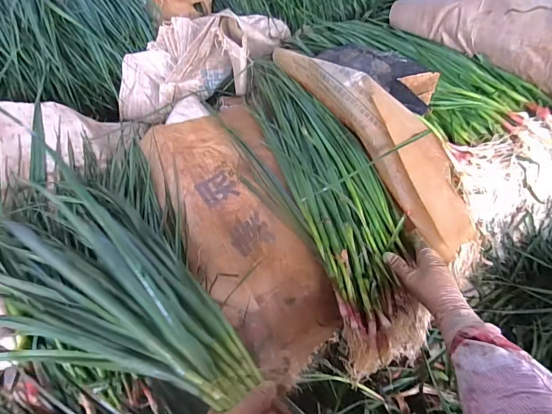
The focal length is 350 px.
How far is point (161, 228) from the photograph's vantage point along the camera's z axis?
623mm

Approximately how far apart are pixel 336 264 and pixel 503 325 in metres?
0.466

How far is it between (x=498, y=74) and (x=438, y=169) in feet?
1.012

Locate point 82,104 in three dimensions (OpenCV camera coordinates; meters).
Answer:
(-0.507, -0.268, 0.917)

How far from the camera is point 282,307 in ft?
1.861

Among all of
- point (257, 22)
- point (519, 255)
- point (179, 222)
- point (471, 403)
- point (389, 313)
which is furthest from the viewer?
point (257, 22)

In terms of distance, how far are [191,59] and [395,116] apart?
0.545 meters

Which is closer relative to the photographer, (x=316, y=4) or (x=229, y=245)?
(x=229, y=245)

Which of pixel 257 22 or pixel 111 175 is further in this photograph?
pixel 257 22

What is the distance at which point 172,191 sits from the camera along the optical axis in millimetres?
656

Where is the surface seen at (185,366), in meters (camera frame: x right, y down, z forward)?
(-0.101, 0.178, 0.391)

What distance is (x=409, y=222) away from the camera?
63.6 centimetres

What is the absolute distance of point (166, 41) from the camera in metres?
0.966

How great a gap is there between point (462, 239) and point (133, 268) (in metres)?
0.525

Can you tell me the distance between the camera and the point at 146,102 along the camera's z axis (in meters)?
0.950

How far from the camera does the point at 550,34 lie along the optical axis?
2.231 feet

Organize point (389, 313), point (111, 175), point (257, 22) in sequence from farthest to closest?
point (257, 22) → point (111, 175) → point (389, 313)

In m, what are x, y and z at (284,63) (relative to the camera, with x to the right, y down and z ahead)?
(0.018, -0.320, 0.782)

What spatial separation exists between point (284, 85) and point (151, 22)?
0.494 m

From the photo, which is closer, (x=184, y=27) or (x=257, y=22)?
(x=184, y=27)

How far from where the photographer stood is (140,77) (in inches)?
37.58

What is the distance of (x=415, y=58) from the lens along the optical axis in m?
0.784

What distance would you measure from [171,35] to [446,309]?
0.926 meters
